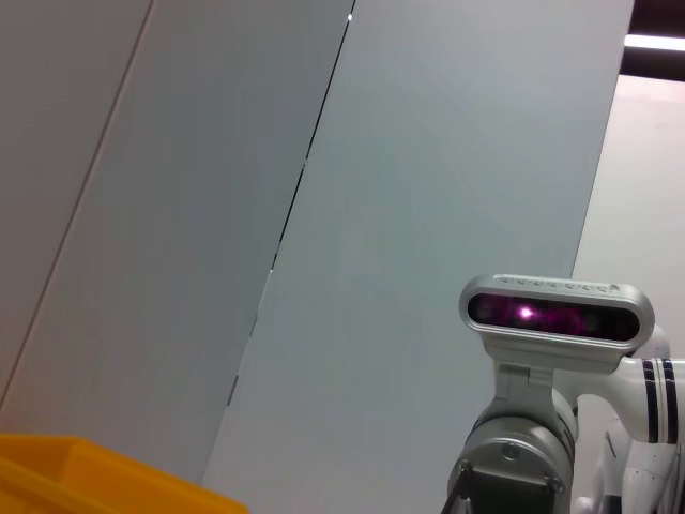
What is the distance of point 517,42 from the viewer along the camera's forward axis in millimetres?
920

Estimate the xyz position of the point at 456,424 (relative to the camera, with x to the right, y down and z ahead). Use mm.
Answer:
(150, 205, 812)

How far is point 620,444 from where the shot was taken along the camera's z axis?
6.038ft

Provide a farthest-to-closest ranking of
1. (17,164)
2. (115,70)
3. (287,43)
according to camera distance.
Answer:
1. (287,43)
2. (115,70)
3. (17,164)

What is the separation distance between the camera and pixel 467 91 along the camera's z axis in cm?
92.5

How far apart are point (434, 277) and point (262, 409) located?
29.5 centimetres

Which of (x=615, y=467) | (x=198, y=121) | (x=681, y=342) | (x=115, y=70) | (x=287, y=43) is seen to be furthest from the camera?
(x=681, y=342)

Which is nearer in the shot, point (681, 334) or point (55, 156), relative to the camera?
point (55, 156)

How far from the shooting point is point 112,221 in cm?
61.1

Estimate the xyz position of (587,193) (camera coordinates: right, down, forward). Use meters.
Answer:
(0.321, -0.085, 0.839)

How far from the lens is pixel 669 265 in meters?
2.517

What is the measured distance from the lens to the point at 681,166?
2633mm

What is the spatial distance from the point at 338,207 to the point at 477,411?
13.42 inches

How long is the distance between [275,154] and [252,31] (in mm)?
172

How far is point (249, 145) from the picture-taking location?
2.650 ft

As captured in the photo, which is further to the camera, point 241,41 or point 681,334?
point 681,334

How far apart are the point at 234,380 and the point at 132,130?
428 mm

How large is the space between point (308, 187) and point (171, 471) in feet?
1.408

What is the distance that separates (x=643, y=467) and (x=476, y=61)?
1265mm

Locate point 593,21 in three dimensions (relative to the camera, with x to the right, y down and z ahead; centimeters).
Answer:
(35.0, -32.3, 89.3)

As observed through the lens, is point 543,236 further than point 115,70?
Yes

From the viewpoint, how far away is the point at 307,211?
3.122ft

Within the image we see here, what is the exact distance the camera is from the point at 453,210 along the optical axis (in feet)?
2.915
